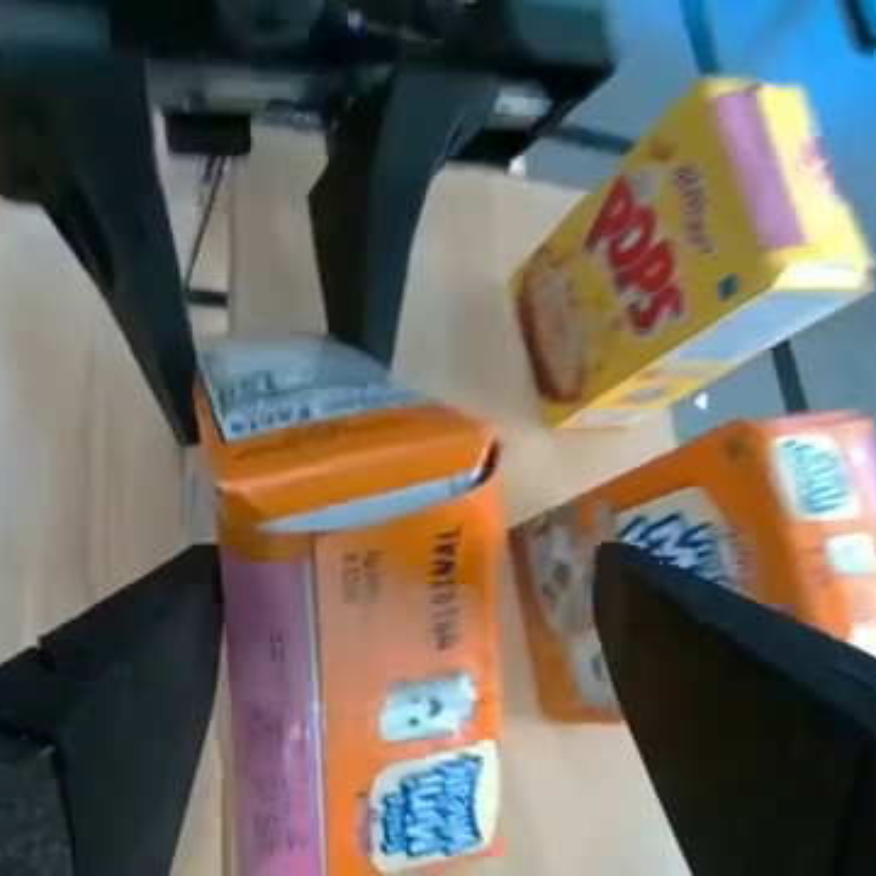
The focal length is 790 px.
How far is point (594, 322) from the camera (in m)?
0.289
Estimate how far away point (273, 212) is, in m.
0.318
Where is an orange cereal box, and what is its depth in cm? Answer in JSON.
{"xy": [354, 463], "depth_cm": 9.9}
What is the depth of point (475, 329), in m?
0.330
